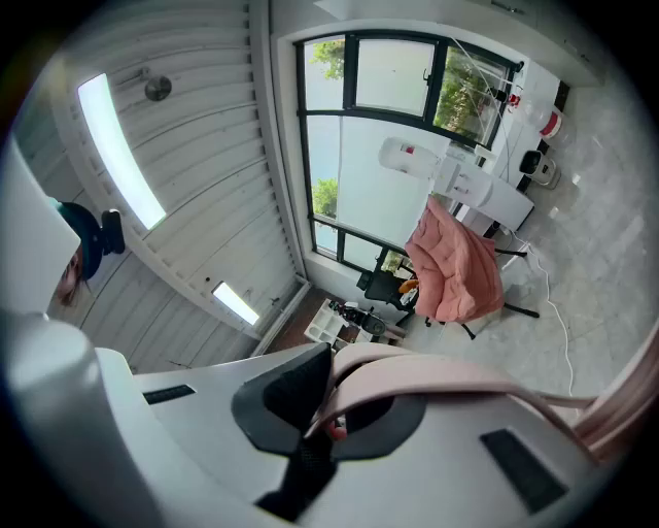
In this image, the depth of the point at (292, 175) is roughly 2.2 m.
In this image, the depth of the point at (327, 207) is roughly 2.7 m.
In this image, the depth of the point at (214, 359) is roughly 2.4 m.
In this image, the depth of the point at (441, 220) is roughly 1.0 m.
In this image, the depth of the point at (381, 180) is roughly 1.9 m.
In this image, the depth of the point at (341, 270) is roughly 3.5 m.
